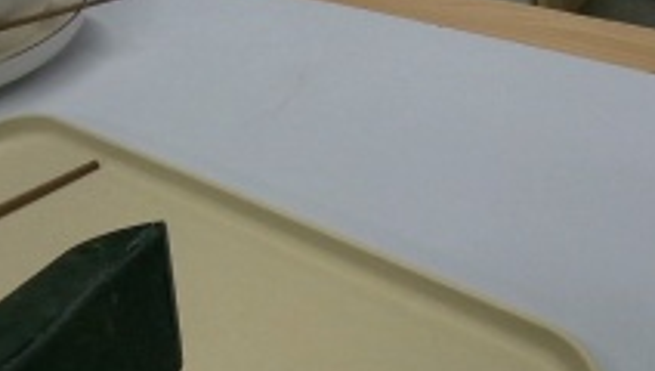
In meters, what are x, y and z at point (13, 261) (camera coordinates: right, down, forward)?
(-0.144, 0.036, 0.337)

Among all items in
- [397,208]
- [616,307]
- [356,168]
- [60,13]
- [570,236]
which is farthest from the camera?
[60,13]

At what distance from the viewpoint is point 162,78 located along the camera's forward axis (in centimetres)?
46.0

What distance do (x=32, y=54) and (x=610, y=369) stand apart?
1.287 feet

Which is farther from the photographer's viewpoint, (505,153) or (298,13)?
(298,13)

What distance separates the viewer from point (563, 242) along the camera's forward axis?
288mm

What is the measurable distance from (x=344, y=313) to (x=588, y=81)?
0.215m

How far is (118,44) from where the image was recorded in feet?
1.662

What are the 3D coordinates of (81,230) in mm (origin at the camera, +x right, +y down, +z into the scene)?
(-117, 22, 346)

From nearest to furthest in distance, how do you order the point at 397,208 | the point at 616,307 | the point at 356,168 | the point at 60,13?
the point at 616,307
the point at 397,208
the point at 356,168
the point at 60,13

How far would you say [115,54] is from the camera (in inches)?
19.51

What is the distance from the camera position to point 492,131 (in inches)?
14.16

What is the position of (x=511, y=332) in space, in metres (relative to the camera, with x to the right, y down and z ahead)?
(0.070, 0.056, 0.249)

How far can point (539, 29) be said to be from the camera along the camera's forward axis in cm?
46.0

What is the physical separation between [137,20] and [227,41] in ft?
0.302

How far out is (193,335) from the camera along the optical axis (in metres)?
0.282

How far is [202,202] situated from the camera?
1.129 feet

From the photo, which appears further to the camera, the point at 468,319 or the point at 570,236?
the point at 570,236

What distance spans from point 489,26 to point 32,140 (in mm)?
304

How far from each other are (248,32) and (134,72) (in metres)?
0.083

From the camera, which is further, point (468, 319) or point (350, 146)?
point (350, 146)

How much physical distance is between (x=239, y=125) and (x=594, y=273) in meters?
0.221

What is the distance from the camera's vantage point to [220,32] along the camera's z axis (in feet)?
1.640
